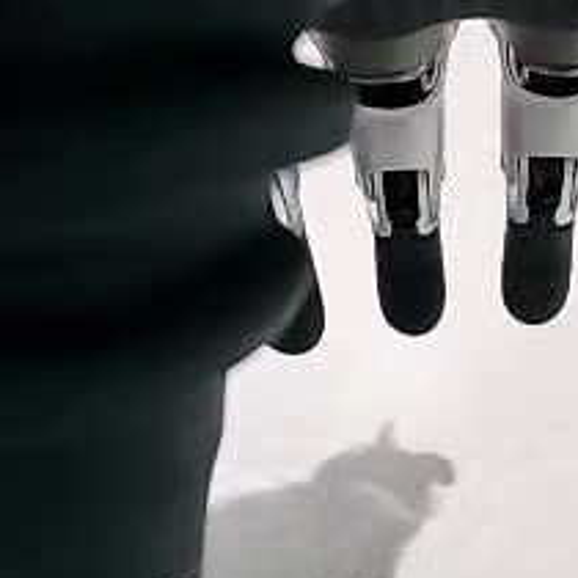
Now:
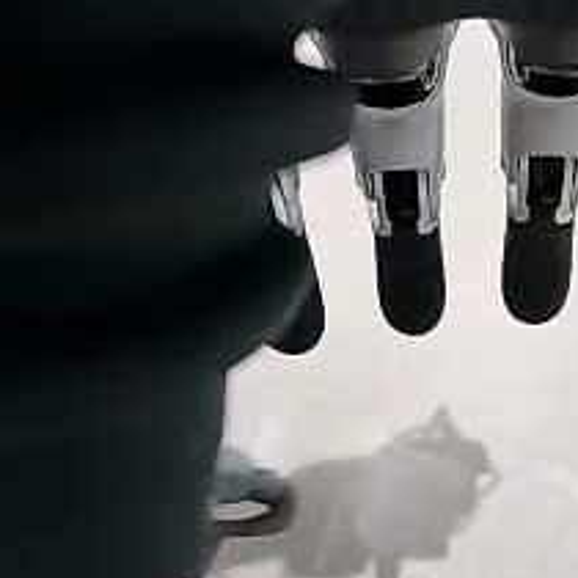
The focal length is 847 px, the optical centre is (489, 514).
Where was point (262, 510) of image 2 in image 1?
hidden
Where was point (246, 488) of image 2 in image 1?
hidden
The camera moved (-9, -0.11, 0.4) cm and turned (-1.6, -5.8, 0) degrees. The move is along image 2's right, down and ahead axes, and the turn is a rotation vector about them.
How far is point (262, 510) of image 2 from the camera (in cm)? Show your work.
In image 1: hidden, so can't triangulate
Depth ~ 74.6 cm
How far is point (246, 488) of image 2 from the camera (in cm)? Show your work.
In image 1: hidden, so can't triangulate
Depth ~ 72.0 cm
